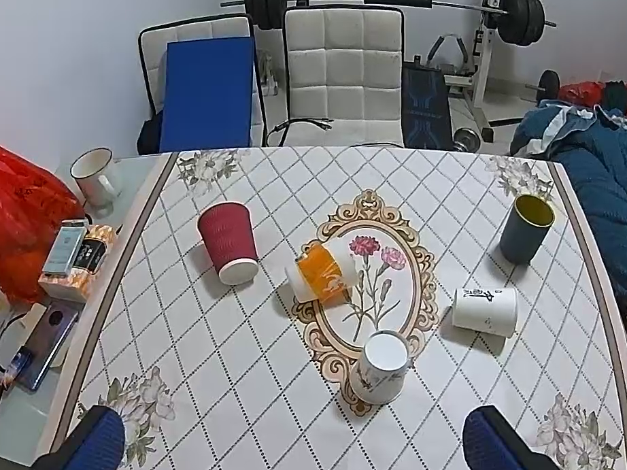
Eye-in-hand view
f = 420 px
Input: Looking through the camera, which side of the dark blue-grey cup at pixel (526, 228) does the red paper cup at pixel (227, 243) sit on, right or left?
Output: Left.
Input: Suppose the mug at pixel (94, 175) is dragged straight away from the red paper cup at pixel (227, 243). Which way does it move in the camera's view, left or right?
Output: Left.
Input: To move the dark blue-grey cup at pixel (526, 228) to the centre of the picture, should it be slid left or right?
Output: Left.
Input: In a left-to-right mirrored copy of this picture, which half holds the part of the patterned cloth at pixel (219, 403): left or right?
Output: Right.
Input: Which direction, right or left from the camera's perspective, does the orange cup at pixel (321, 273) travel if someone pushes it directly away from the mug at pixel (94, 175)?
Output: Right.
